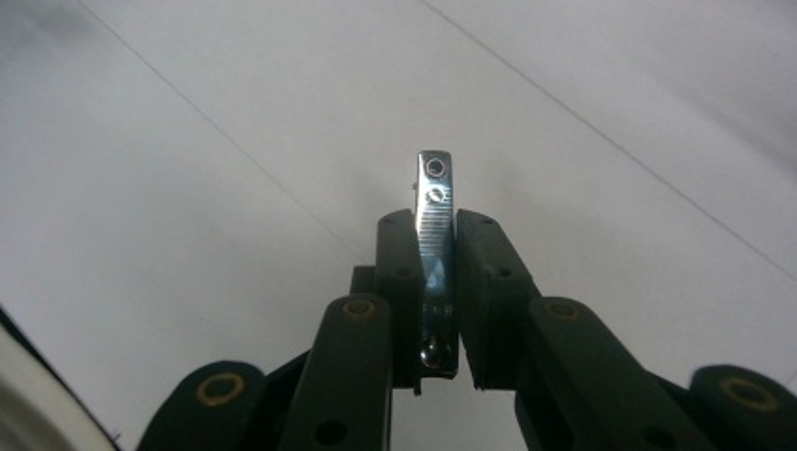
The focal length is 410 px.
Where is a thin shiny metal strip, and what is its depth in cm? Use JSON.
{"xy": [435, 186], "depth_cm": 9.1}
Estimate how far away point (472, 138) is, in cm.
15.2
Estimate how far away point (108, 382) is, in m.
0.15
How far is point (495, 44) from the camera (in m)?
0.16
